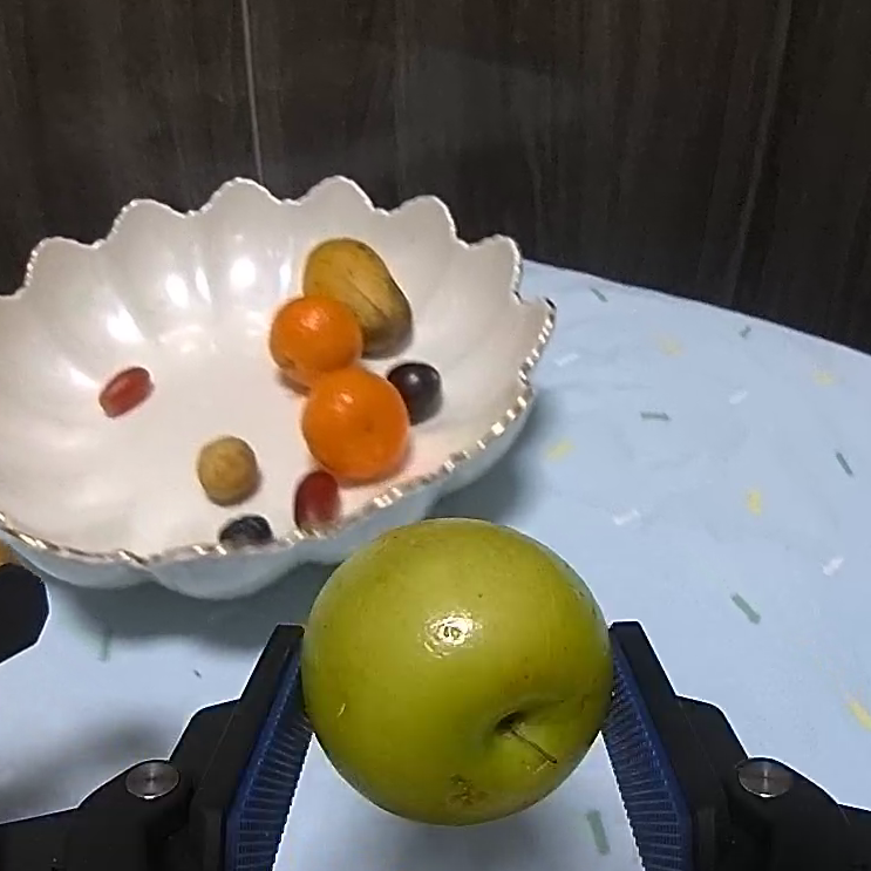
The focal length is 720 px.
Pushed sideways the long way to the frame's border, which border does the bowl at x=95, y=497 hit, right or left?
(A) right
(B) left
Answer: (A)
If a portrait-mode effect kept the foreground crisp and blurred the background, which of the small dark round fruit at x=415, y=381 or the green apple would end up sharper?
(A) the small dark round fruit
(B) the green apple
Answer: (B)
